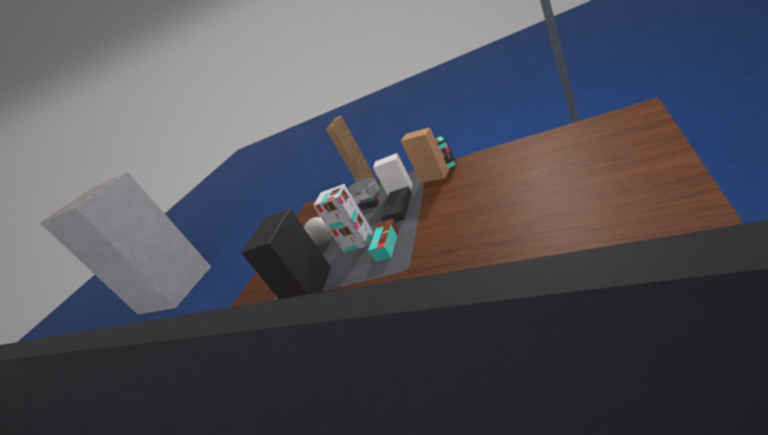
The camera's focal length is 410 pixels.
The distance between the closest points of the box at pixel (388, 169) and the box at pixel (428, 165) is 24 millimetres.
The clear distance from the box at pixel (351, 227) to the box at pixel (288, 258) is 45 millimetres.
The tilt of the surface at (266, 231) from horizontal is 0 degrees.
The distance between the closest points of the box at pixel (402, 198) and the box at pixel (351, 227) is 29 millimetres.
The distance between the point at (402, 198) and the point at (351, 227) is 149 millimetres.
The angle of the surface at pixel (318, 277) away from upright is 0 degrees.
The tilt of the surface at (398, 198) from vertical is 89 degrees.
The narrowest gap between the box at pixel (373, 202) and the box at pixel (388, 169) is 26 millimetres.
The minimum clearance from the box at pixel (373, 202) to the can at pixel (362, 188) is 7 millimetres.
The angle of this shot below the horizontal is 27 degrees.
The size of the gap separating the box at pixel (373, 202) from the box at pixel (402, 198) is 40 millimetres.
